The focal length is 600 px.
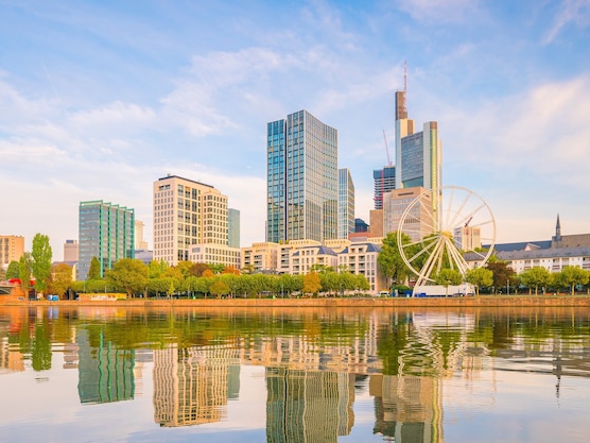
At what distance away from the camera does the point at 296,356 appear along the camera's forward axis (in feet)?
93.8

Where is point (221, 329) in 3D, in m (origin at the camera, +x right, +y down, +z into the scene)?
(-6.34, 9.32, 51.40)

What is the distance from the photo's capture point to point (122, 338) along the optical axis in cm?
4184

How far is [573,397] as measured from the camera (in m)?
18.2

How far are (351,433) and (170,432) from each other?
14.0 ft

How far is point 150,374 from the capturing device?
2282 cm

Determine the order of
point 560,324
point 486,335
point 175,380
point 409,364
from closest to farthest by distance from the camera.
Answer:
point 175,380, point 409,364, point 486,335, point 560,324

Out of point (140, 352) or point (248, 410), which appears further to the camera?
point (140, 352)

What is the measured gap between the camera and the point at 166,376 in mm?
22260

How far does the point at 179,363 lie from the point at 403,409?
41.9 feet

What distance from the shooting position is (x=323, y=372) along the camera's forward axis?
22.8 metres

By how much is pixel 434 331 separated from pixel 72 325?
3583 cm

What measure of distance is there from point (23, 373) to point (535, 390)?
62.6ft

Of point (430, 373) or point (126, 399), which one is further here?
point (430, 373)

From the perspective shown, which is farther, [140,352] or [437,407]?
[140,352]

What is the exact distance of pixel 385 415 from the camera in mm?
15399

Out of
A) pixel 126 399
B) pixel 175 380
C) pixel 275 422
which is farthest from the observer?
pixel 175 380

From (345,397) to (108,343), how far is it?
23.3m

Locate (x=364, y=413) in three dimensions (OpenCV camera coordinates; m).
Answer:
(1.82, 5.03, 15.68)

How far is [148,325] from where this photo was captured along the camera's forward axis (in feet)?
201

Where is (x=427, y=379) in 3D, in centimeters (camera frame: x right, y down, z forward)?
(459, 550, 2086)

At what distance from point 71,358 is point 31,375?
5.57m

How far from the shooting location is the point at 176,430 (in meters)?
14.3
